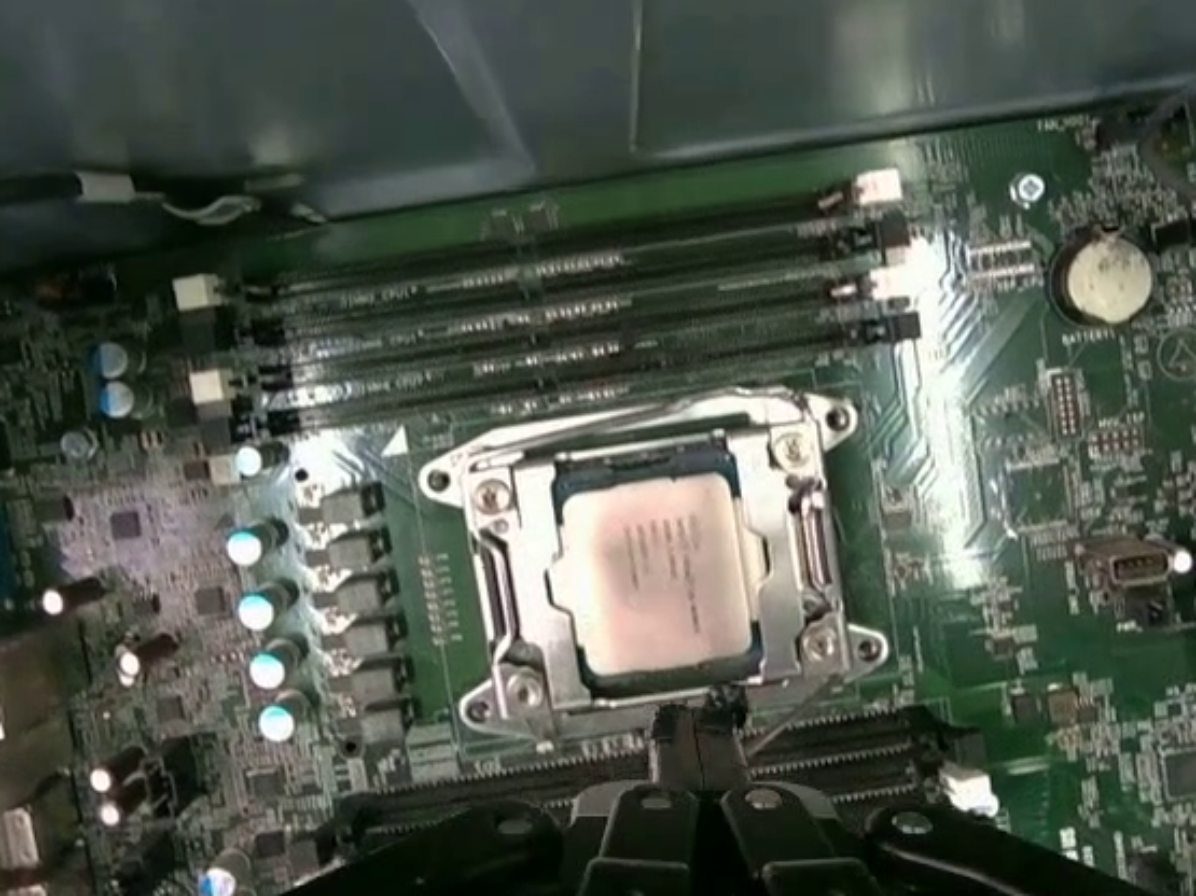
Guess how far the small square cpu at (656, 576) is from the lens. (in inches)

Roughly 7.7 in.

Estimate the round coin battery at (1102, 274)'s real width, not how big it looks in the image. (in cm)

Roughly 2.3 cm.

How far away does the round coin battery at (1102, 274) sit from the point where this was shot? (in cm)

Roughly 19.7 cm.

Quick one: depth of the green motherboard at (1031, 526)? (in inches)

Roughly 8.1 in.

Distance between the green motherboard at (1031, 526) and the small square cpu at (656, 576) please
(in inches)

Roughly 3.6 in.

